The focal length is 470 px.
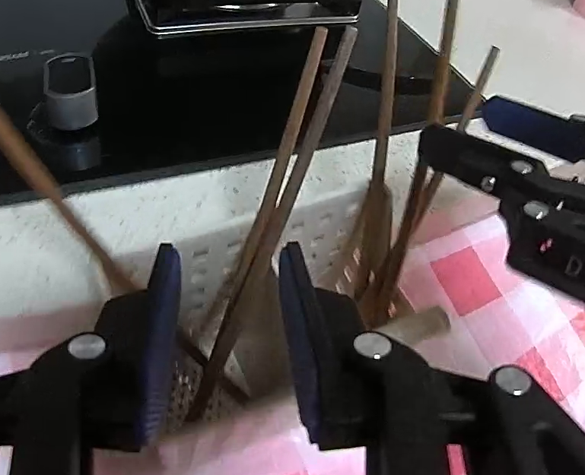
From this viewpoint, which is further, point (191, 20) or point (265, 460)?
point (191, 20)

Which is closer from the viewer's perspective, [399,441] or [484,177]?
[399,441]

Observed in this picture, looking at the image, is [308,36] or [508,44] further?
[508,44]

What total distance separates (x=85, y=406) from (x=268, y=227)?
0.14 m

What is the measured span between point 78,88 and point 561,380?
44.3 centimetres

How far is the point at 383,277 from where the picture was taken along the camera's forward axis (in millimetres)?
249

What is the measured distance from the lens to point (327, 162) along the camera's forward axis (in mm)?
314

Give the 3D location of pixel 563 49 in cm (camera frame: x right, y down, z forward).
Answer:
(40.0, -24.3, 55.6)

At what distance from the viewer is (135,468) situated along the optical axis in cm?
26.0

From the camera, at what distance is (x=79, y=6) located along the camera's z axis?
1.200 ft

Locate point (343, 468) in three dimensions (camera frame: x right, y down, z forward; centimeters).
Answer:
(3.8, 15.7, 28.9)

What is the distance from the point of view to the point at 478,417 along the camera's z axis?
0.08m

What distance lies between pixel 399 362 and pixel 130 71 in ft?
1.03

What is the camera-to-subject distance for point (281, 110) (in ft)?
1.09

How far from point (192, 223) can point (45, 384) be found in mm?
190

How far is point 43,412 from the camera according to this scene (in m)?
0.07

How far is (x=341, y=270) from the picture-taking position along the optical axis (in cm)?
27.9

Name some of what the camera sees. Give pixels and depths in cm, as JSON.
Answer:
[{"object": "checked cloth", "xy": [461, 290], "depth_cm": 39.4}, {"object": "white perforated holder", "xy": [328, 245], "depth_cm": 26.1}]
